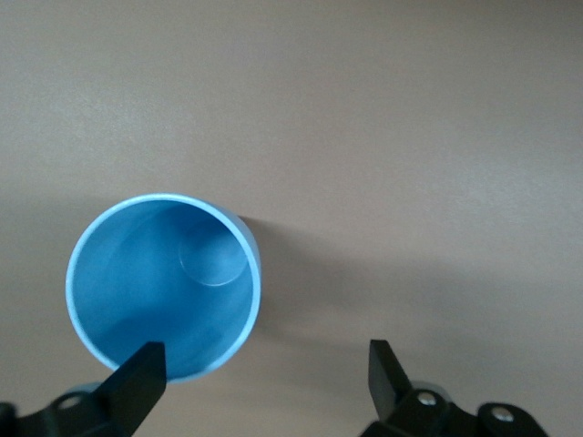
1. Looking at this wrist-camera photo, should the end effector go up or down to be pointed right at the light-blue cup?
up
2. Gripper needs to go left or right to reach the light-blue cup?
left
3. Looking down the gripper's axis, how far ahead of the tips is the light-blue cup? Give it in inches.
2.3
